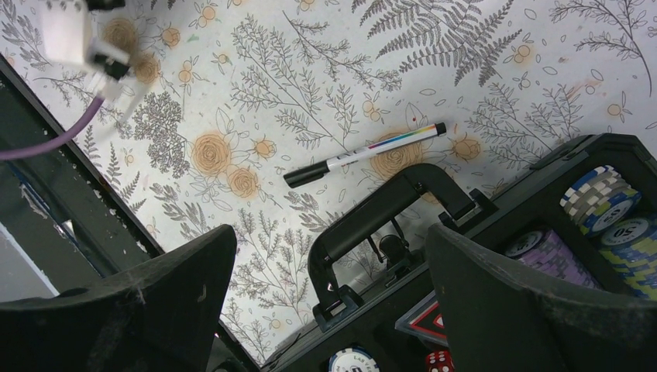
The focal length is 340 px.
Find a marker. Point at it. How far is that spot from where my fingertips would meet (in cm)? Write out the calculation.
Where the fingertips would meet: at (329, 231), depth ≈ 14.9 cm
Marker: at (308, 173), depth ≈ 28.8 cm
Forward = object depth - fingertip depth = 28.8 - 14.9 = 13.9 cm
Right of the fingertips ≈ -1.9 cm
Down from the fingertips ≈ -3.2 cm
Distance = √(forward² + right² + down²) = √(13.9² + (-1.9)² + (-3.2)²) = 14.4 cm
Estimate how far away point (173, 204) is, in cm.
33.1
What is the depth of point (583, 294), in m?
0.073
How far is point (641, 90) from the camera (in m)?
0.241
